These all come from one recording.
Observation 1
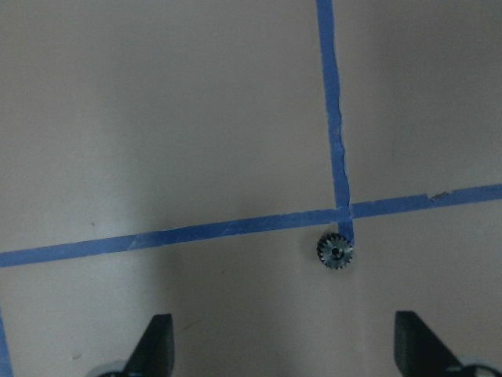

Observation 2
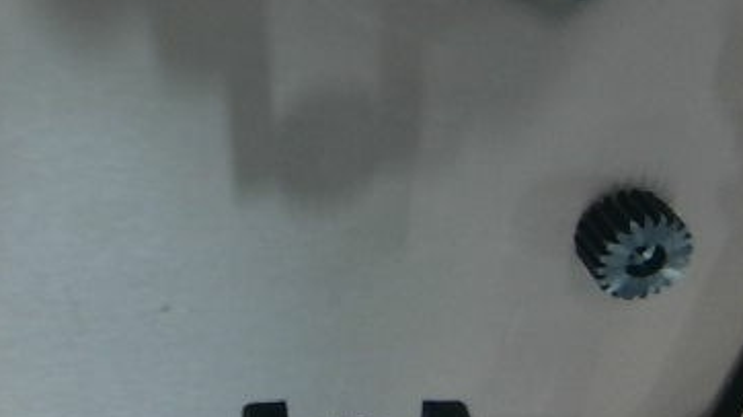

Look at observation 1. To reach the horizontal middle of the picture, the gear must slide left.
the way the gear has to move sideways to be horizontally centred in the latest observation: left.
